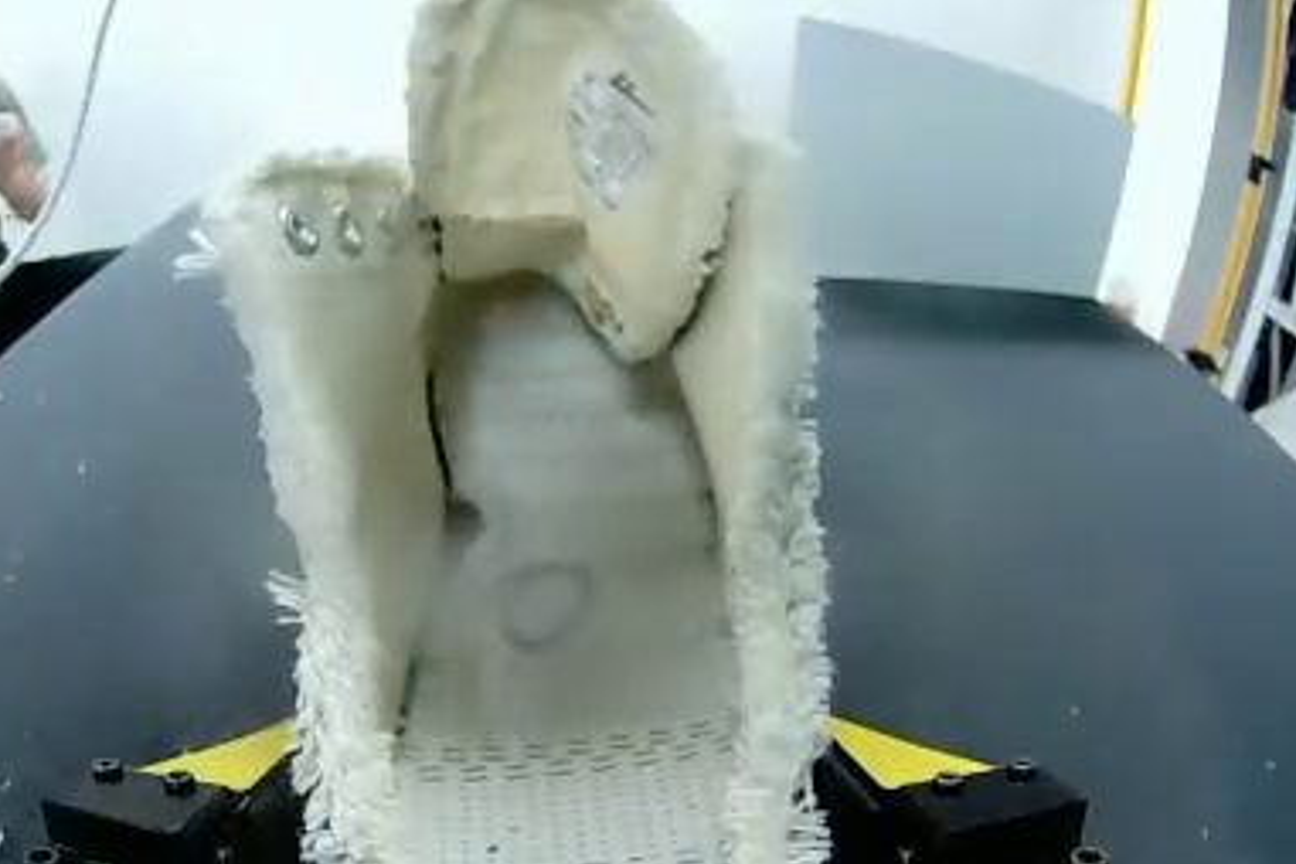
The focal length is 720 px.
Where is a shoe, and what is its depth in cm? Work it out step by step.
Position in the image: (562, 797)
Edges: (299, 559), (817, 479)
Span in the image = sqrt((817 - 299)^2 + (559 - 479)^2) = 524 px
Real span: about 7.8 cm
Distance from the camera = focal length * real span / span in the image = 720 * 7.8 / 524 = 10.7 cm
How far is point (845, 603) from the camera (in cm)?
16.6
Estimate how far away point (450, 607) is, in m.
0.138
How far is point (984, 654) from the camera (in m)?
0.151
